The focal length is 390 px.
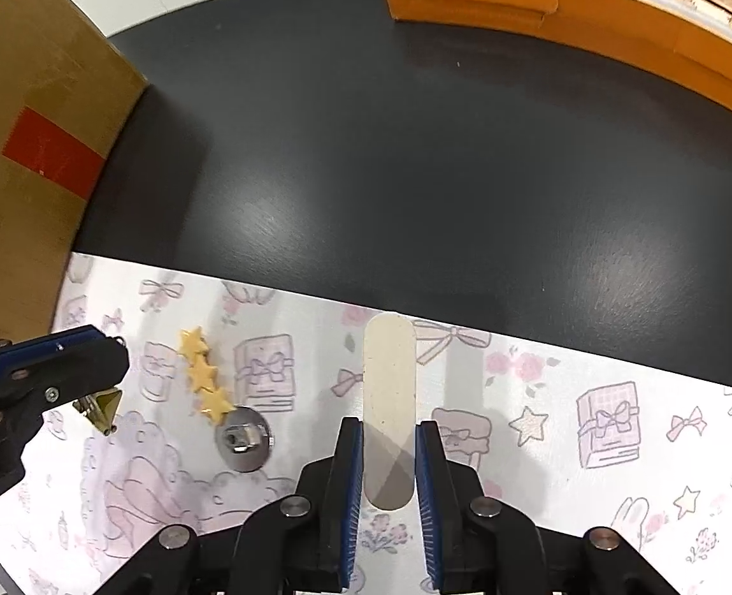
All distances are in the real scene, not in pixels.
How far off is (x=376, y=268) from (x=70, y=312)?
0.862 feet

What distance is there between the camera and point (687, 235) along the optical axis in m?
0.178

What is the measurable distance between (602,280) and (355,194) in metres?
0.148

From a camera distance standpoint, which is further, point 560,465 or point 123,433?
point 123,433

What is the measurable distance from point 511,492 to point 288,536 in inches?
5.59

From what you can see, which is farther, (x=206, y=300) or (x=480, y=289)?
(x=206, y=300)

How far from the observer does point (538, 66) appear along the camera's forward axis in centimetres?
22.7

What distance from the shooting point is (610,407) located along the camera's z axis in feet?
0.548

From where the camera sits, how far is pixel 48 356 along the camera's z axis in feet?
0.335

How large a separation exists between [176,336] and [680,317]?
0.303 m

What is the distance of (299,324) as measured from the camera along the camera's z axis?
21.4 centimetres

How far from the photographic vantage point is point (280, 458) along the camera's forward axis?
0.647 ft

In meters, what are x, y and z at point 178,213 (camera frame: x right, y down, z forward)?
(-0.135, -0.063, 0.257)

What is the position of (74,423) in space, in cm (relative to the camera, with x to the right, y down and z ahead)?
(-23.5, 9.3, 23.8)

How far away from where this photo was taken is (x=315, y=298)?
21.5 centimetres

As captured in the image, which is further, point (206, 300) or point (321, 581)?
point (206, 300)

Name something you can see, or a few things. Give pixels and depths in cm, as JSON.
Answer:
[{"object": "yellow star hair clip", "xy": [202, 384], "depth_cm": 20.8}, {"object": "beige nail file", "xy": [387, 387], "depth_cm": 12.0}]

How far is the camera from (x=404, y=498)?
114 millimetres
